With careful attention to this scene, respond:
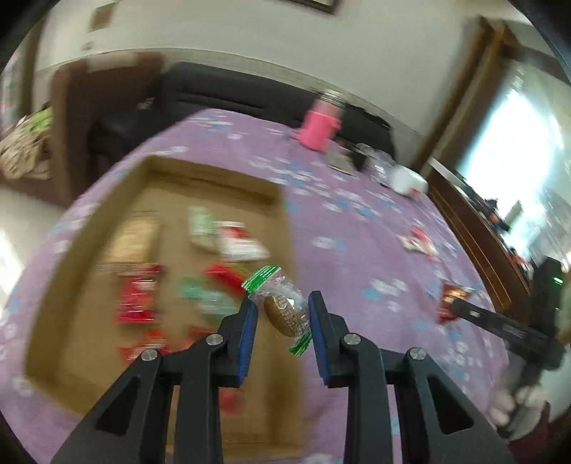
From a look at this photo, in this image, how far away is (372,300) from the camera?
26.2 centimetres

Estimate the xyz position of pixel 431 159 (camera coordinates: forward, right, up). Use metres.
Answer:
(1.348, 1.159, 0.632)

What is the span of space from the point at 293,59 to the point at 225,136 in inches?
53.74

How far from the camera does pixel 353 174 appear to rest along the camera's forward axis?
0.557 meters

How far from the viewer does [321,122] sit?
533 mm

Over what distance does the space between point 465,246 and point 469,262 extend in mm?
612

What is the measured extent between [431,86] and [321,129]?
172.6 centimetres

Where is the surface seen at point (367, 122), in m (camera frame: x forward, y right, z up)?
(1.385, 0.626, 0.881)

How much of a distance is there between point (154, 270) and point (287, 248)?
133mm

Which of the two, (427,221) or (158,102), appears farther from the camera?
(158,102)

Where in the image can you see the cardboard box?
[89,228]

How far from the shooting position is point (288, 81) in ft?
4.411

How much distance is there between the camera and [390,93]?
1355mm

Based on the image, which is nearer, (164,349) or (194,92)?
(164,349)

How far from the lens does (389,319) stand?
24.7 centimetres

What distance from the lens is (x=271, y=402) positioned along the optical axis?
14.0 centimetres

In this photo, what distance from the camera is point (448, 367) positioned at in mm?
212

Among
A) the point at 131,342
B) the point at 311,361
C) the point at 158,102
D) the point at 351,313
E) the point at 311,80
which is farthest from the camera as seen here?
the point at 311,80
